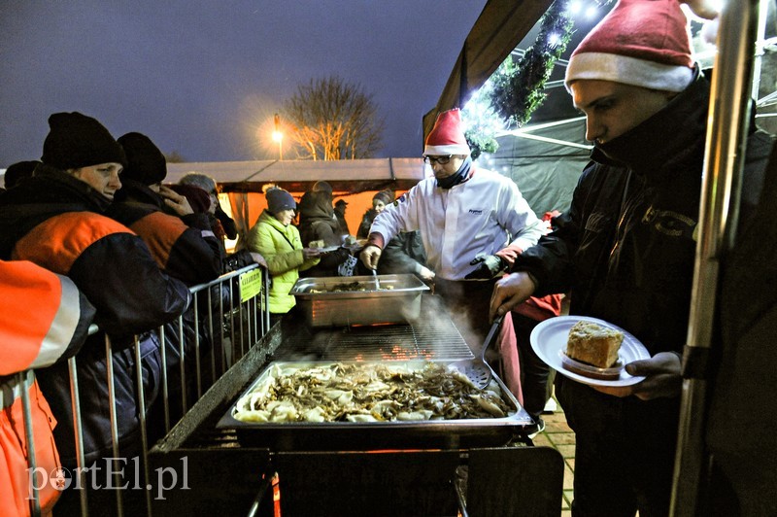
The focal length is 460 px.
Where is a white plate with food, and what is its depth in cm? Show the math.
Position in the image: (580, 370)
Endpoints: (531, 336), (644, 377)
Apparent size = sqrt((644 - 531)**2 + (377 - 336)**2) = 120 px
Real size ~ 20.3 cm
Depth = focal length * real size / apparent size = 460 * 20.3 / 120 = 77.8 cm
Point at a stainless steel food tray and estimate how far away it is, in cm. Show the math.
Position in the image: (379, 430)
Endpoints: (219, 424), (530, 424)
Apparent size = 530 - 219 = 311 px
Real size ~ 55.2 cm
Depth = focal length * real size / apparent size = 460 * 55.2 / 311 = 81.6 cm
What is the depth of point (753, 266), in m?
0.502
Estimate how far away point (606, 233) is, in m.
0.885
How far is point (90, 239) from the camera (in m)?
0.960
